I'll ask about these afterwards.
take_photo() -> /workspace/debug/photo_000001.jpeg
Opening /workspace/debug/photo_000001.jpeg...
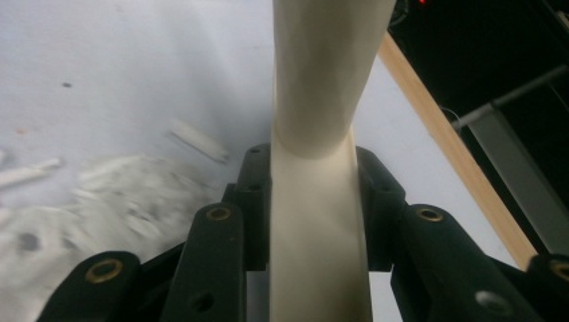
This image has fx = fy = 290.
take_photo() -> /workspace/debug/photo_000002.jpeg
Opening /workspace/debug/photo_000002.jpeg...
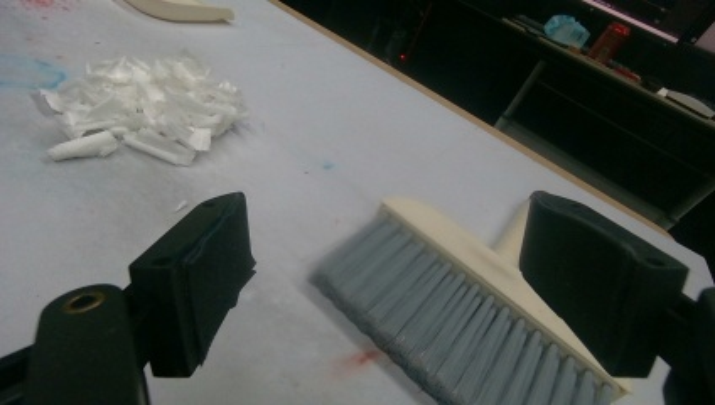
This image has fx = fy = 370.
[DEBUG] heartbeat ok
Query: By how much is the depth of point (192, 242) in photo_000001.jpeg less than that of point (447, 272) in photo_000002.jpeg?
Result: 0.146 m
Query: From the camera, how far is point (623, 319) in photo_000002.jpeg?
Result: 0.069 m
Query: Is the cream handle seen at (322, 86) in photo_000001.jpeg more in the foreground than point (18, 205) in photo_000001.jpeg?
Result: yes
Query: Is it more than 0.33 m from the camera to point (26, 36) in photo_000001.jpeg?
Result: no
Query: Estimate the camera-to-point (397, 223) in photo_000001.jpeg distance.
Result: 0.078 m
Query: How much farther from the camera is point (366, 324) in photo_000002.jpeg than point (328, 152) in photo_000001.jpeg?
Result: 0.080 m
